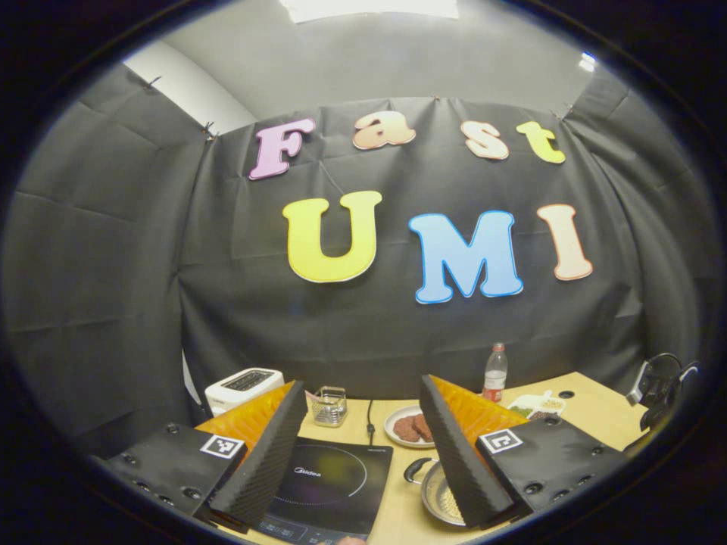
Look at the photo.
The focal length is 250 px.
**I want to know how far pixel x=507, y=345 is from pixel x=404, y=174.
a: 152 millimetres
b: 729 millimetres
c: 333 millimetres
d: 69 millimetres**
b

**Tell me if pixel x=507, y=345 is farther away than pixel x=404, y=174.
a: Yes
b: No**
b

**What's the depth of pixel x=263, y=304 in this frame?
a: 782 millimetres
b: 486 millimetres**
a

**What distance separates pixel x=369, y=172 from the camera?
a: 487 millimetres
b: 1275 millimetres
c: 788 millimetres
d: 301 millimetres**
c

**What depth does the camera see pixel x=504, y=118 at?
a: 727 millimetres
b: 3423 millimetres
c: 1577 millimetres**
a

